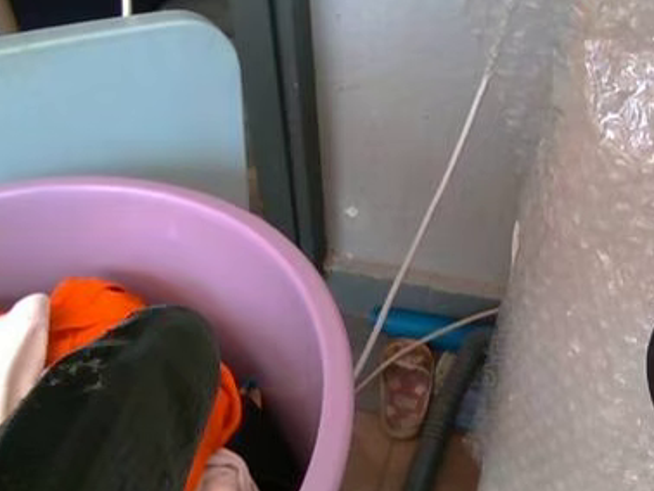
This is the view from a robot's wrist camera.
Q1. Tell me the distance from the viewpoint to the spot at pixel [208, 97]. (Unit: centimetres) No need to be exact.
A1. 50 centimetres.

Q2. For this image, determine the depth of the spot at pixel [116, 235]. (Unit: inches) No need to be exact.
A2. 18 inches.

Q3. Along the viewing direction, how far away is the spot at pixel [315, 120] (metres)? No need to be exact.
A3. 0.93 metres.

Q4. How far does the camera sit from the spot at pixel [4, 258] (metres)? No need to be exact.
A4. 0.45 metres.

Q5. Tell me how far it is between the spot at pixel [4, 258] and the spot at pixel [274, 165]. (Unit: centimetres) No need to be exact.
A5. 53 centimetres.

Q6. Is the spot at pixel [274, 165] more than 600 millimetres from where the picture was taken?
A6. Yes.

